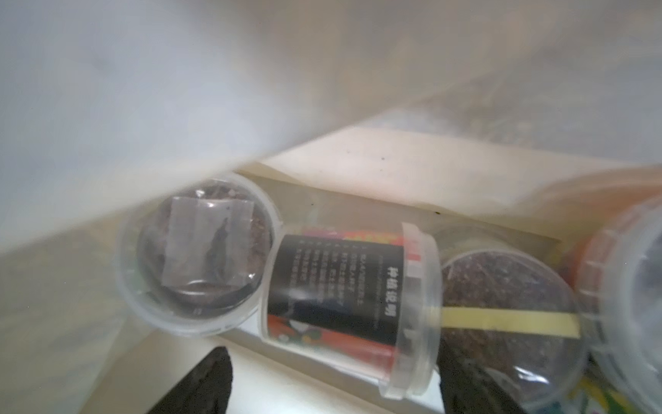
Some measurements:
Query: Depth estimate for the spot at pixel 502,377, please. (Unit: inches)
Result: About 3.6 in.
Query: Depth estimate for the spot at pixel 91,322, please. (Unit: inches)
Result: About 7.3 in.
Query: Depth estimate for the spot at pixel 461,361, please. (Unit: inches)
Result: About 3.2 in.
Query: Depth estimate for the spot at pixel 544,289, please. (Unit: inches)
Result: About 3.9 in.
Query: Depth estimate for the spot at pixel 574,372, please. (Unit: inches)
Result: About 3.5 in.
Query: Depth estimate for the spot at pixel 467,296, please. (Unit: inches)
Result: About 4.0 in.
